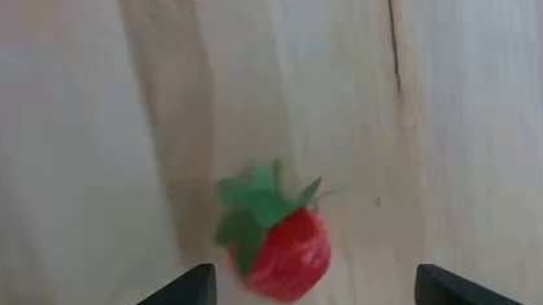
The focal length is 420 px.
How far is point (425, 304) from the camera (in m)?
0.103
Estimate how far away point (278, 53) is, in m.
0.132
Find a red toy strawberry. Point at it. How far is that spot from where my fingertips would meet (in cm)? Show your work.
Where the fingertips would meet: pixel (328, 282), depth ≈ 10.9 cm
Red toy strawberry: pixel (270, 233), depth ≈ 11.7 cm
Forward = object depth − fingertip depth = 11.7 − 10.9 = 0.8 cm
Right of the fingertips ≈ -1.5 cm
Down from the fingertips ≈ -1.2 cm
Distance = √(forward² + right² + down²) = √(0.8² + (-1.5)² + (-1.2)²) = 2.1 cm
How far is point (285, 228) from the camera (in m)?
0.117
